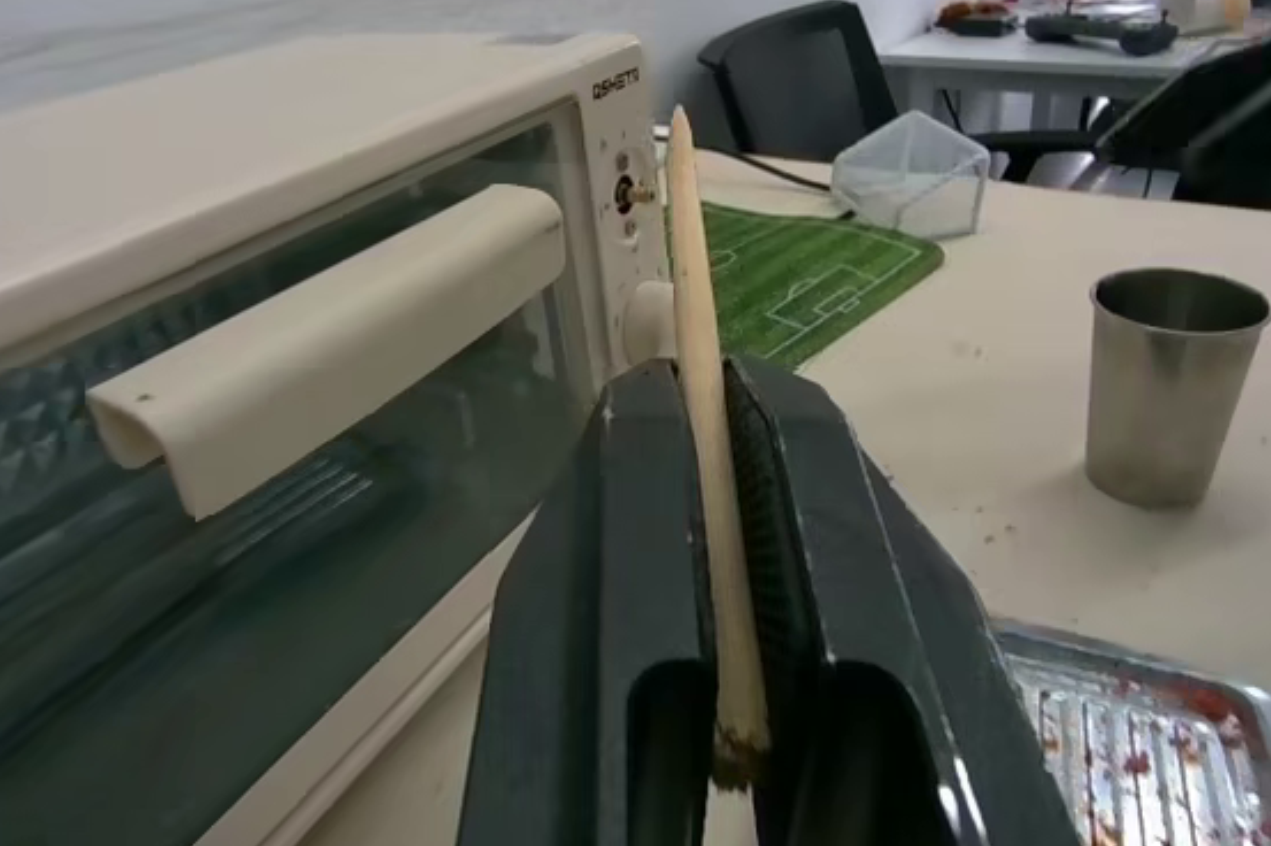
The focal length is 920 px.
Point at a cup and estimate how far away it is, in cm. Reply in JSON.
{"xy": [1177, 382], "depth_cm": 33.3}
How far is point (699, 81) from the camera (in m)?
1.083
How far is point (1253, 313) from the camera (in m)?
0.336
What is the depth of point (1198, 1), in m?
1.297
